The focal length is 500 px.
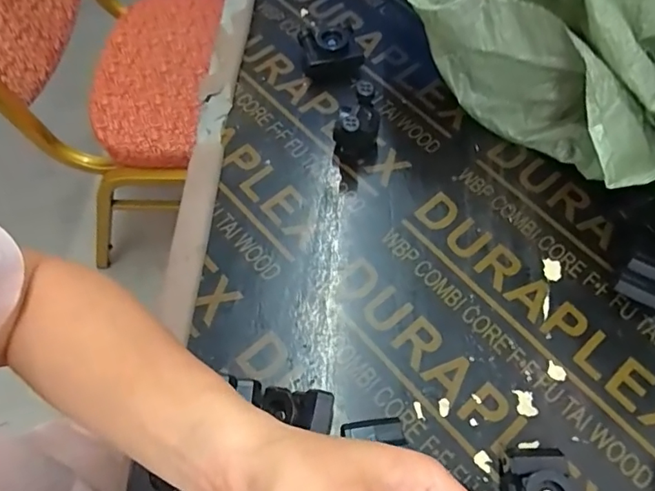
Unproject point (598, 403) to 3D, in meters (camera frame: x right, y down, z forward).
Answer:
(0.205, 0.120, 0.370)

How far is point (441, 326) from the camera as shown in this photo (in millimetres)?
396

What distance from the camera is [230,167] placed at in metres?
0.462

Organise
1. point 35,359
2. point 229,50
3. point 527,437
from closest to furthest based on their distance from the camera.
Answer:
point 35,359, point 527,437, point 229,50

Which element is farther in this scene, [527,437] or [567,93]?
[567,93]

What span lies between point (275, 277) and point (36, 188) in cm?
144.4

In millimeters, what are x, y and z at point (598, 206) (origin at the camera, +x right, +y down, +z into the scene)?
(243, -35, 444)

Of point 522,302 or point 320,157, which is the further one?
point 320,157

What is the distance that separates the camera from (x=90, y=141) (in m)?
1.368

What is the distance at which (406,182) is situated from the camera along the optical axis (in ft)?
1.499

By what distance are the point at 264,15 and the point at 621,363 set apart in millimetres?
488

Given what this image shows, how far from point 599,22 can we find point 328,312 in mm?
271

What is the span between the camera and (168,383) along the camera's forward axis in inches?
8.81

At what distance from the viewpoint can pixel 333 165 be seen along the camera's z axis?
45.9cm

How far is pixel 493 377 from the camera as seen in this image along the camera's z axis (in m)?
0.378

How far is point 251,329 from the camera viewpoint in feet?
1.283

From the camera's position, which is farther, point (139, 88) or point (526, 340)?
point (139, 88)

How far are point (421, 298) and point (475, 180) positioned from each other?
131 mm

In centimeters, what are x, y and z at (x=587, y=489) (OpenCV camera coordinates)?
(18.3, 17.2, 34.3)

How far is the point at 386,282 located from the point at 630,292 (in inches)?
7.49

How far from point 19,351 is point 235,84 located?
12.98 inches

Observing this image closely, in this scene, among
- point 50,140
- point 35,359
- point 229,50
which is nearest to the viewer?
point 35,359

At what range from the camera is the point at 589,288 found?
411mm
